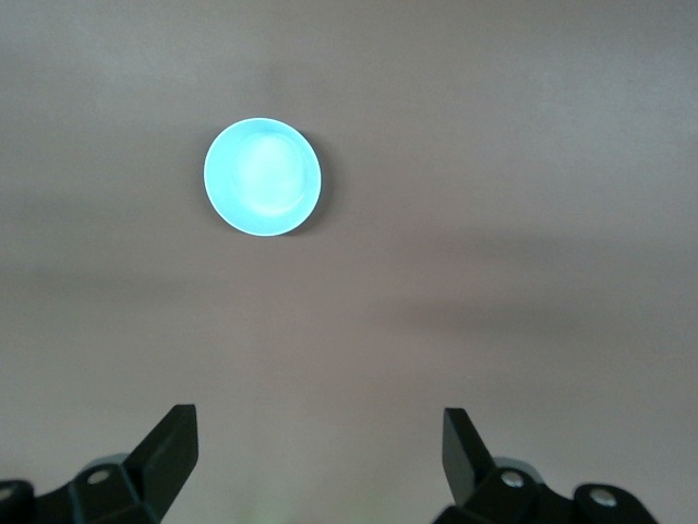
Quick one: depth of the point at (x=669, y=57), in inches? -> The point at (x=669, y=57) sits about 17.3in away.
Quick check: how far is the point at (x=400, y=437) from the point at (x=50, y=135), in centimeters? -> Roughly 55.8cm in a straight line.
